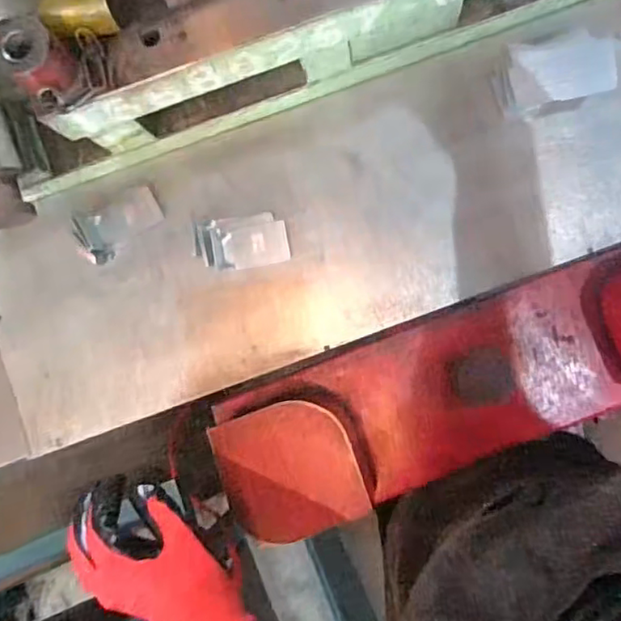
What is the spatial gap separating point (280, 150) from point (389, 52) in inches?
5.25

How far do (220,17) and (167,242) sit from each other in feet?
0.681

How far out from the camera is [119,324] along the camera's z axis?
21.88 inches

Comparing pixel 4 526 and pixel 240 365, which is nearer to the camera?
pixel 240 365

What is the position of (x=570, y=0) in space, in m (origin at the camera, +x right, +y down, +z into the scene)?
(0.237, -0.283, 0.496)

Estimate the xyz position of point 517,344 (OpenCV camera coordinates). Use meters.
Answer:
(0.220, 0.034, 0.613)

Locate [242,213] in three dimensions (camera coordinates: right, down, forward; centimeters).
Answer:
(-6.0, -9.0, 54.0)

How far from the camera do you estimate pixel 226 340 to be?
1.781ft

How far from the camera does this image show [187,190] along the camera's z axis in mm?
549

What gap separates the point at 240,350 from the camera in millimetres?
541

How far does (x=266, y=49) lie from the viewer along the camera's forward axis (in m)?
0.435

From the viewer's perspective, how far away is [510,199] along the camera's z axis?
51.6 centimetres

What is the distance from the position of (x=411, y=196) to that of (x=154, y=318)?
0.841 ft

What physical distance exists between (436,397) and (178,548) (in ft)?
0.962

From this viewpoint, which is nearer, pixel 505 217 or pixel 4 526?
pixel 505 217

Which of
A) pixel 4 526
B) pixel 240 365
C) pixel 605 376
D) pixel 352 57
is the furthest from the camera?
pixel 4 526

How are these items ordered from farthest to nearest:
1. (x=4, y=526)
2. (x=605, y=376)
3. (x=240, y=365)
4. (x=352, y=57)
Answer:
(x=4, y=526) > (x=605, y=376) > (x=240, y=365) > (x=352, y=57)

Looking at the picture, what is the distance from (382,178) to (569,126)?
18.0 centimetres

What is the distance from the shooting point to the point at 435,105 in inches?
20.87

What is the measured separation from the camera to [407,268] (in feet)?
1.717

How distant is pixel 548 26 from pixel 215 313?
40.4 cm

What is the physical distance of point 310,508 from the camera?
1.785ft
